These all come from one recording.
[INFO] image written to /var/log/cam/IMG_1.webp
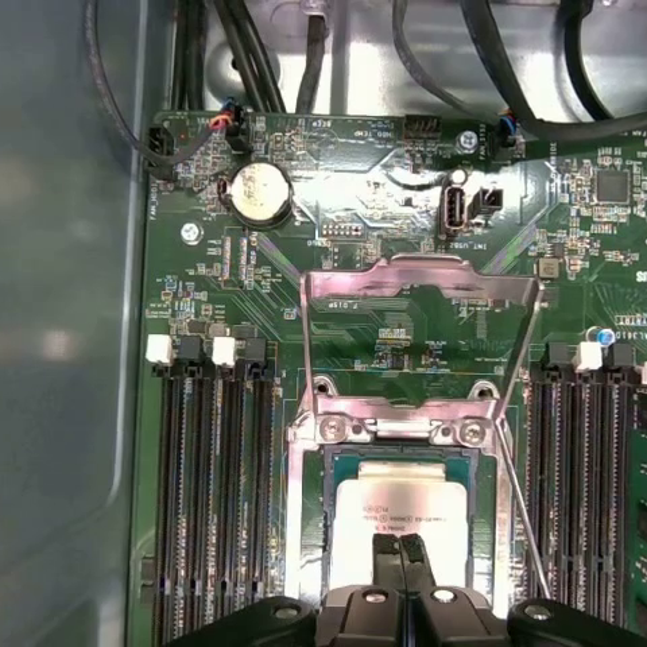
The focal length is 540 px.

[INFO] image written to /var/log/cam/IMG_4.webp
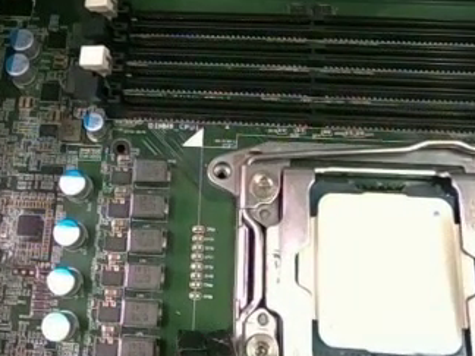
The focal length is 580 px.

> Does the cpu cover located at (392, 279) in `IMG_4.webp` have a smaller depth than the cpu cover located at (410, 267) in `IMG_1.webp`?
nope
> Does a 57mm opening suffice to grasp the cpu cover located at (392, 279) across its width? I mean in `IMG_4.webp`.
yep
